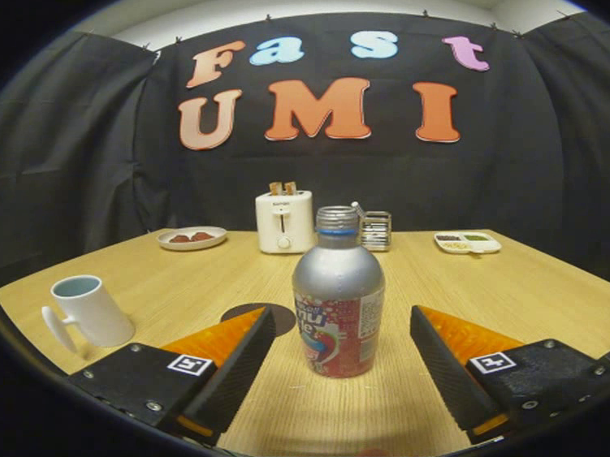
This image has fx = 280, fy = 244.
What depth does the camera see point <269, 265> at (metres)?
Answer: 0.505 m
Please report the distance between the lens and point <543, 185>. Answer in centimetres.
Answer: 62.3 cm
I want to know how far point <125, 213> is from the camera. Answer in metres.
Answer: 1.014 m
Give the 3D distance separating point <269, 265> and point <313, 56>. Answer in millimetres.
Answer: 934 mm
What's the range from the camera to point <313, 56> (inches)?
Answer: 28.2 in
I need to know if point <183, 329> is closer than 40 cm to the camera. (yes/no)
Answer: Yes
